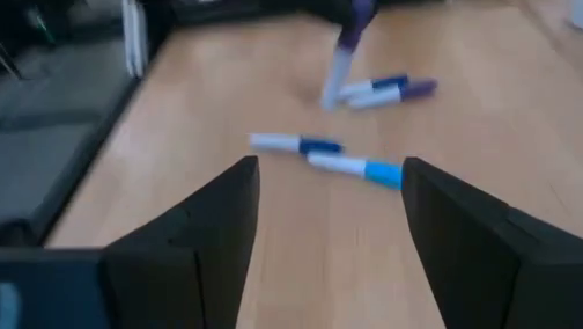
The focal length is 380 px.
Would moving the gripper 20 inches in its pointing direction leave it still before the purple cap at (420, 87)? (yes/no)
no
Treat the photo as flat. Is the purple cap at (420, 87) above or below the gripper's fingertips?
above
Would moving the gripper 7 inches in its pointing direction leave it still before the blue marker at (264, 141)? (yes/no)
yes
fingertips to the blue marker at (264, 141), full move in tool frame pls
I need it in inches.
left: 1.6 inches; down: 3.4 inches; forward: 8.8 inches
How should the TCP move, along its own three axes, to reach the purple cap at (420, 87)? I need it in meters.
right: 0.109 meters; down: 0.042 meters; forward: 0.255 meters
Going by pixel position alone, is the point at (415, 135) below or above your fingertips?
above
